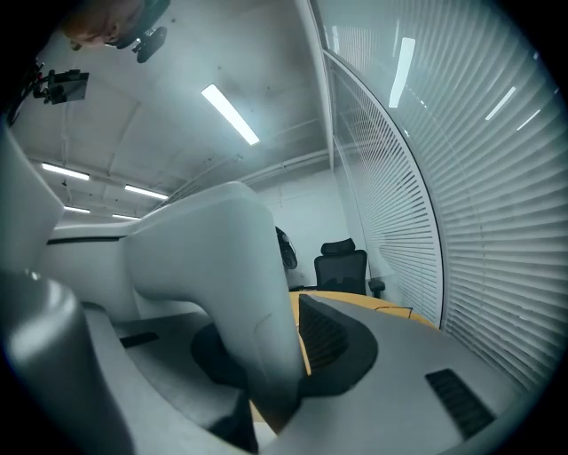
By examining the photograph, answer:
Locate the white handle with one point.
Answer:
(232, 294)

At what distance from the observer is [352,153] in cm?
108.6

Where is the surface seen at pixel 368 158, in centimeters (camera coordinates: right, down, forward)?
(57.7, -47.9, 78.1)

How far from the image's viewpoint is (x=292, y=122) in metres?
2.575

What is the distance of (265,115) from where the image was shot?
2.310 metres

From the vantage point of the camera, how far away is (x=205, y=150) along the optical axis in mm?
2864

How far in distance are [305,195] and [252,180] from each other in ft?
4.380

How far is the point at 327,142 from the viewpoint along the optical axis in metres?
2.316

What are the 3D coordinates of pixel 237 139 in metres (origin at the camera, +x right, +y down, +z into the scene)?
(-1.164, -2.134, 2.821)

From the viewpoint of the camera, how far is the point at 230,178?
3835 mm

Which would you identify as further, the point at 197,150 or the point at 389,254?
the point at 197,150

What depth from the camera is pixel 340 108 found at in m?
0.951

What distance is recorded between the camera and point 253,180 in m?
3.108

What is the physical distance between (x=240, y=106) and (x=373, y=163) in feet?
8.923

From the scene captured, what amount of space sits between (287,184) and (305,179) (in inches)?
18.37

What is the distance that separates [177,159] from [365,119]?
165.65 inches

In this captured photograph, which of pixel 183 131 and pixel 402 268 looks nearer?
pixel 402 268

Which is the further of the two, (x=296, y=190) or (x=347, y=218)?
(x=296, y=190)
